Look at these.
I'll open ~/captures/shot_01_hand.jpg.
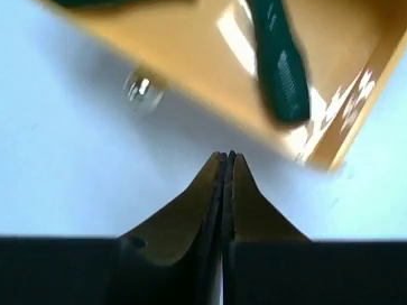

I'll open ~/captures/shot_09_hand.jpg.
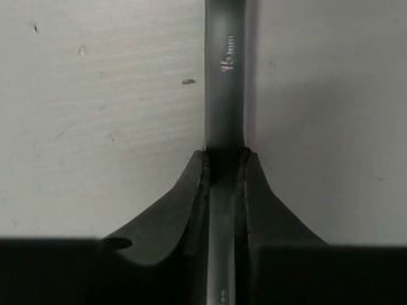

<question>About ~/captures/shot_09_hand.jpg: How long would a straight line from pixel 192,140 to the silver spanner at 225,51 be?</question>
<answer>0.034 m</answer>
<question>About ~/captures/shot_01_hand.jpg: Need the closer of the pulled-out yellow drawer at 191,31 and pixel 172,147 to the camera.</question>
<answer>the pulled-out yellow drawer at 191,31</answer>
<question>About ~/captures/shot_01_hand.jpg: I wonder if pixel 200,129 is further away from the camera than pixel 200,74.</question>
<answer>yes</answer>
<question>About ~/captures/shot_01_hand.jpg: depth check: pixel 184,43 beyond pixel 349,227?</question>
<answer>no</answer>
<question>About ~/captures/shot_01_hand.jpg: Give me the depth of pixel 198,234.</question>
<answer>0.084 m</answer>
